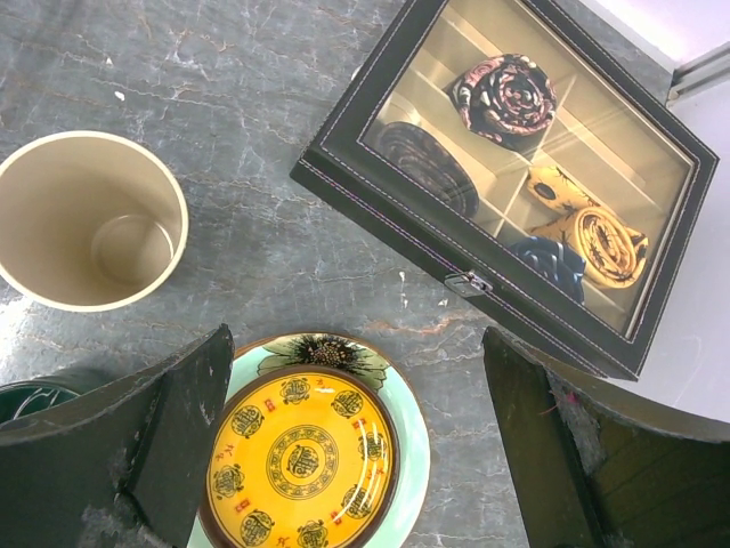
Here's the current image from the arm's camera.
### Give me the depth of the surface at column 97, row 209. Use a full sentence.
The distance from the camera to the surface at column 97, row 209 comes out to 0.297 metres.

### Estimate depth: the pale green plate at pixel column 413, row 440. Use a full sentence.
In camera coordinates, the pale green plate at pixel column 413, row 440 has a depth of 0.353 metres.

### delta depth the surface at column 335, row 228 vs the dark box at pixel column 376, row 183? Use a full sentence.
The range offset of the surface at column 335, row 228 beyond the dark box at pixel column 376, row 183 is 0.069 metres.

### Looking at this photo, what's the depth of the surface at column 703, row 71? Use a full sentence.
From the viewpoint of this photo, the surface at column 703, row 71 is 0.542 metres away.

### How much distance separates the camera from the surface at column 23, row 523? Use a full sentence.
The scene depth at the surface at column 23, row 523 is 0.061 metres.

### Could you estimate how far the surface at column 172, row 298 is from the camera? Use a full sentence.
Relative to the camera, the surface at column 172, row 298 sits at a depth of 0.338 metres.

